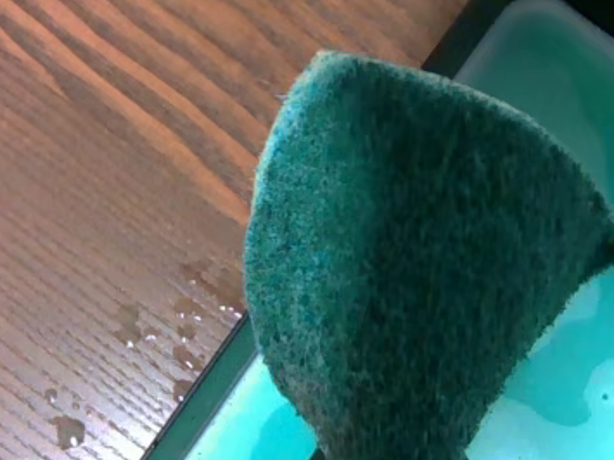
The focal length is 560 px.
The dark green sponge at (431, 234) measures 0.042 meters across.
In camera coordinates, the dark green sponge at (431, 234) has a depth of 0.072 meters.
